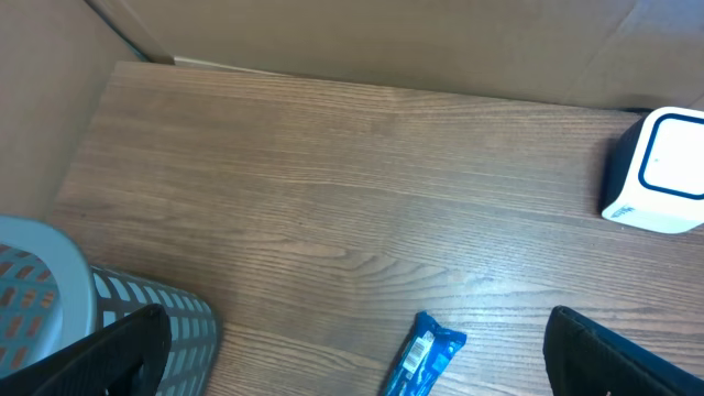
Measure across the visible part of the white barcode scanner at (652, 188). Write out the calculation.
Real span: about 13.9 cm
Endpoints: (652, 112), (652, 230)
Span in the image = 230 - 112 = 118 px
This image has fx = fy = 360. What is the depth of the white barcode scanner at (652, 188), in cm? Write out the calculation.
Depth = focal length * real span / span in the image = 360 * 13.9 / 118 = 42.4 cm
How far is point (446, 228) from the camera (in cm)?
47.1
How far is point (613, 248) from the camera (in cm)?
43.8
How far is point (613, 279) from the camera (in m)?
0.43
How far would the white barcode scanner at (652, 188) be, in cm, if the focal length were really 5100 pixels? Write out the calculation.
Depth = focal length * real span / span in the image = 5100 * 13.9 / 118 = 600.8 cm
